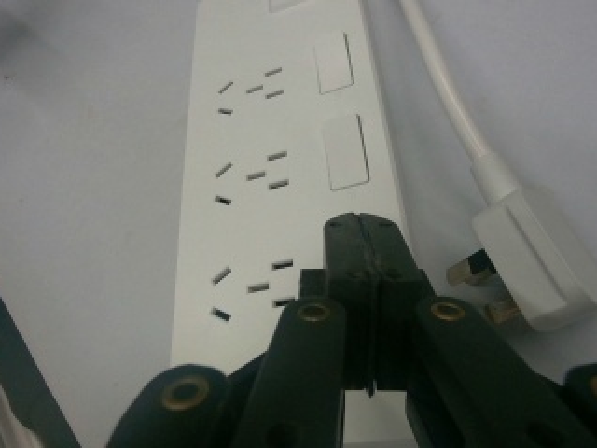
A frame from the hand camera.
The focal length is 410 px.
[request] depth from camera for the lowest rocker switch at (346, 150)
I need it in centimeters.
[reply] roughly 14.5 centimeters
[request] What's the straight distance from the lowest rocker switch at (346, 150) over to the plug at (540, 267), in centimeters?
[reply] roughly 7.4 centimeters
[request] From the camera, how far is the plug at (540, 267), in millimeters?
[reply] roughly 100 millimeters
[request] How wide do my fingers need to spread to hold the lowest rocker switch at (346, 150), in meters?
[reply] roughly 0.014 meters
